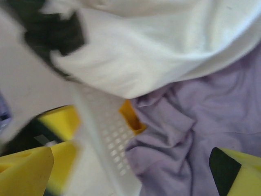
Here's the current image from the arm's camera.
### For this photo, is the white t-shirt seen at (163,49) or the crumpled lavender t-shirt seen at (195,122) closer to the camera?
the white t-shirt

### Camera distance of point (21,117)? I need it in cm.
~50.3cm

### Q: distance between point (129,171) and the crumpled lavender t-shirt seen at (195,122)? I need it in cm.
~12.1cm

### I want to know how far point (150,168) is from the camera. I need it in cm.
~21.0cm

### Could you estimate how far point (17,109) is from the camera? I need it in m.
~0.505m

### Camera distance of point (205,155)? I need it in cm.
~17.7cm

